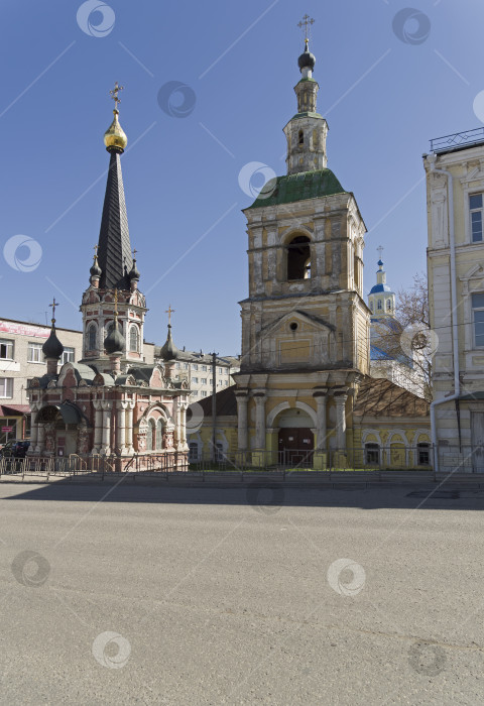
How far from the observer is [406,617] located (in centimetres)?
592

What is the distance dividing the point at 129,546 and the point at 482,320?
15900 mm

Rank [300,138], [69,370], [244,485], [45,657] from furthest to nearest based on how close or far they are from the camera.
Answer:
[300,138], [69,370], [244,485], [45,657]

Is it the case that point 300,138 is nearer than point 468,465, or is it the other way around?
point 468,465

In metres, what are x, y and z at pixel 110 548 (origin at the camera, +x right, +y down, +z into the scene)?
(-2.38, 3.53, 9.30)

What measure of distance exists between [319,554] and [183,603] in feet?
9.78

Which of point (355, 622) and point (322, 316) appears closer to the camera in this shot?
point (355, 622)

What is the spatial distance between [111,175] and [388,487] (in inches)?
988

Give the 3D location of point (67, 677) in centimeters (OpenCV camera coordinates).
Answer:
(-165, 306, 485)

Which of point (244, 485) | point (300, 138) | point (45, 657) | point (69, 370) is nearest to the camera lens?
point (45, 657)

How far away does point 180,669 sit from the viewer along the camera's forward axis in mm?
4906

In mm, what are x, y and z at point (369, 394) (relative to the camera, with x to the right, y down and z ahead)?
(6710, 2201, 27016)

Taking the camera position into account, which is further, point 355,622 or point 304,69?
point 304,69

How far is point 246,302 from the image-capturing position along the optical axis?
28.8m

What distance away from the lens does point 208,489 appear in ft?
58.9

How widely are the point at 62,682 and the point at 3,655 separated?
93 cm

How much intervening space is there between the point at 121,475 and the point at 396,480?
424 inches

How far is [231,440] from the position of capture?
2947cm

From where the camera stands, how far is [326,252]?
27.8 metres

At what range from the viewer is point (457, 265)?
20.1 metres

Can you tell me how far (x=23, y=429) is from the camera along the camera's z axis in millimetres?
43438

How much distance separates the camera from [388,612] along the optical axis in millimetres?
6086

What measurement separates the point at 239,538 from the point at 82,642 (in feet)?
15.7
